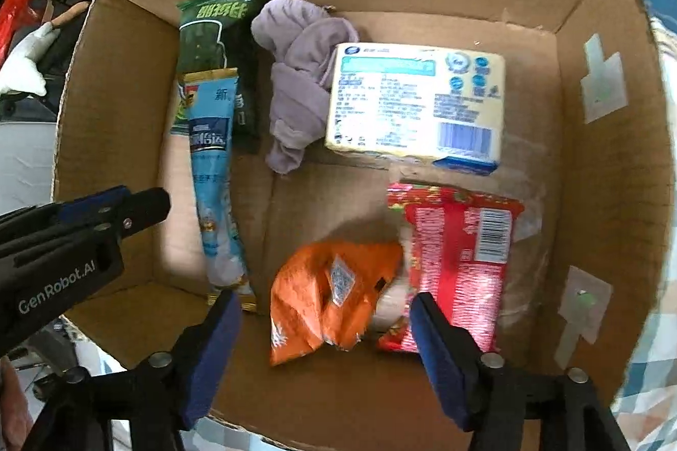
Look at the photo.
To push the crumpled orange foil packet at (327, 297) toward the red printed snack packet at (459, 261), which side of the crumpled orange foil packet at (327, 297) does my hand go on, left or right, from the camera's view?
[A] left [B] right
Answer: [A]
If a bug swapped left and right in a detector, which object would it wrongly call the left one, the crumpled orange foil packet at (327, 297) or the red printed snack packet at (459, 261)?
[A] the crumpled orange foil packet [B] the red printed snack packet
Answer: [B]
